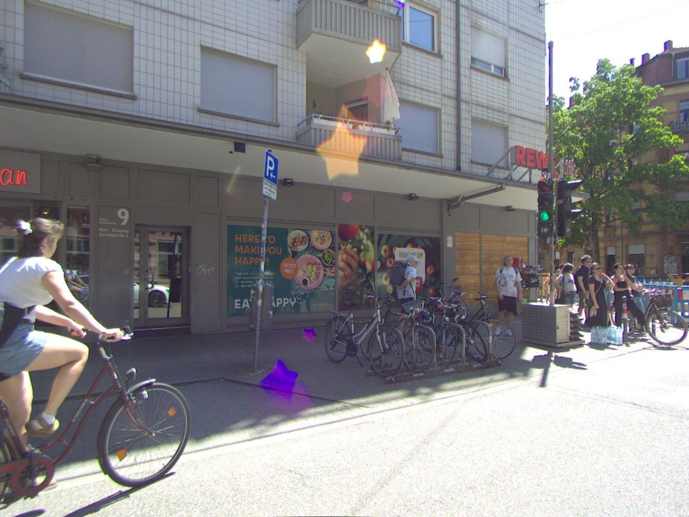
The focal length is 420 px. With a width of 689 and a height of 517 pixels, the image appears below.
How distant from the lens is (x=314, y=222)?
10445mm

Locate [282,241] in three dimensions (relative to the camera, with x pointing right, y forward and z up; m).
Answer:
(-1.47, 9.90, 0.38)

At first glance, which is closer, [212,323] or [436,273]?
[212,323]

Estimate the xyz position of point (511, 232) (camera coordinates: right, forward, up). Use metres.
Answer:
(5.59, 14.51, 0.86)

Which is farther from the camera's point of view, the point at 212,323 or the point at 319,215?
the point at 319,215

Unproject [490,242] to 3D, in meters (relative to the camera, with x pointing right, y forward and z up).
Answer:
(4.71, 13.97, 0.49)

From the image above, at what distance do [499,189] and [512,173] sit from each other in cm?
53

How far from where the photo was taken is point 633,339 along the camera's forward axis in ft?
29.8

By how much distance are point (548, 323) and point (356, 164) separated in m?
5.09

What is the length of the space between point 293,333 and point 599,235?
40498 millimetres

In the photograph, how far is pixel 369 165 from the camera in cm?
938

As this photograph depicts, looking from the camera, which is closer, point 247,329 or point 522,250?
point 247,329

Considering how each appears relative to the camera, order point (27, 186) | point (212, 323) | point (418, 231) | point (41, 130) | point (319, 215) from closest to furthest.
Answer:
point (41, 130) → point (27, 186) → point (212, 323) → point (319, 215) → point (418, 231)

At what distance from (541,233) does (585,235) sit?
32.2 meters

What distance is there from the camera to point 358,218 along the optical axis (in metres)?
11.1

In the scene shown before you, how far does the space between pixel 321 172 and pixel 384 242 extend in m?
2.88

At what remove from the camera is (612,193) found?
31137 millimetres

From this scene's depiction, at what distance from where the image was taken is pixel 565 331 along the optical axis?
8748mm

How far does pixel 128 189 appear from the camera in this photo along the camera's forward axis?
8210mm

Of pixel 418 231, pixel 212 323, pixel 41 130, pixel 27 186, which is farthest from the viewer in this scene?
pixel 418 231

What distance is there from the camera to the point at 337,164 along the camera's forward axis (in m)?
9.19

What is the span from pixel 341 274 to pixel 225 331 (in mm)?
3235

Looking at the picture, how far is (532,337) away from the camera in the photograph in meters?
9.11
